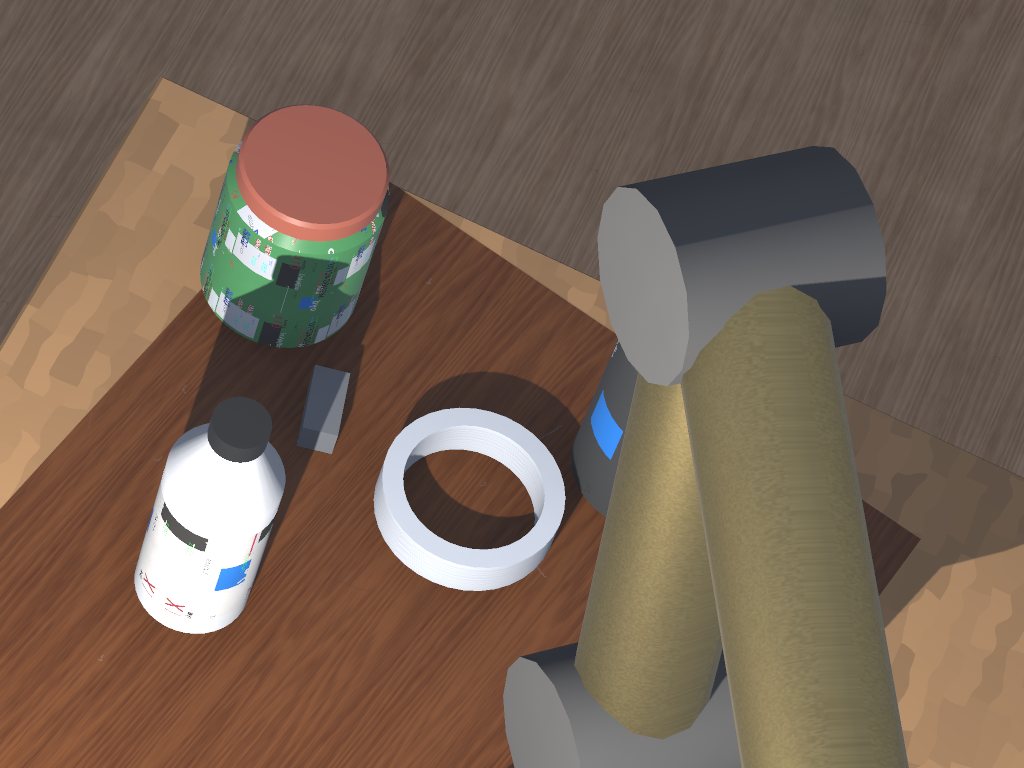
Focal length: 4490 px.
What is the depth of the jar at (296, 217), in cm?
246.6
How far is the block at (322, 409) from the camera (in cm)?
246.4
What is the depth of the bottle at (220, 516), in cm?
222.6
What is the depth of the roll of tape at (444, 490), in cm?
234.2
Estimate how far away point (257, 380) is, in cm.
239.2
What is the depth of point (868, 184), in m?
3.629
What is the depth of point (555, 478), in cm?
237.0
